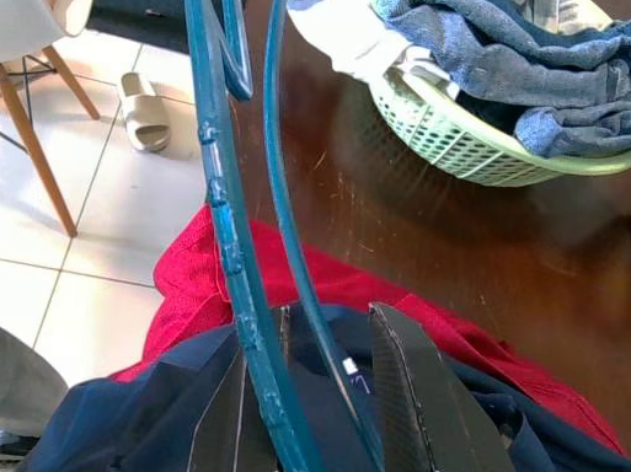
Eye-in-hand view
Say the depth of the spot at x=238, y=450.
(A) 11.4 centimeters
(B) 6.6 centimeters
(C) 3.8 centimeters

B

Tell me the distance from the camera to the spot at x=440, y=100.
(A) 55.5 centimeters
(B) 29.9 centimeters

B

Find the distance between the spot at x=209, y=409 and the camera.
(A) 4.5 centimeters
(B) 7.2 centimeters

B

